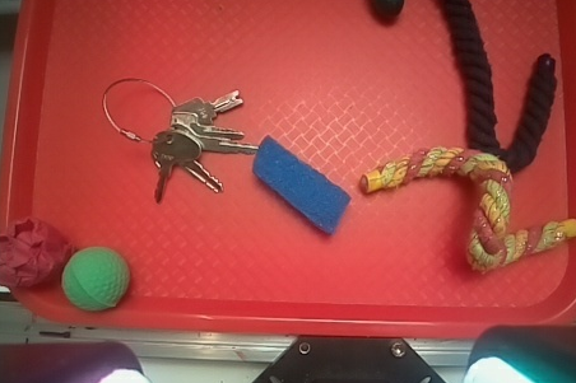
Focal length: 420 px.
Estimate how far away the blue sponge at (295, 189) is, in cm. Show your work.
True span ≈ 2.9 cm
Edges: (286, 202), (312, 168)
Span in pixels = √((312 − 286)² + (202 − 168)²) = 43 px
Distance from the camera = focal length × true span ÷ span in pixels = 420 × 2.9 ÷ 43 = 28.3 cm
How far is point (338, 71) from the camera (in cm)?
30.1
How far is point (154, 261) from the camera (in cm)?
29.0
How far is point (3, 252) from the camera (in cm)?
25.6
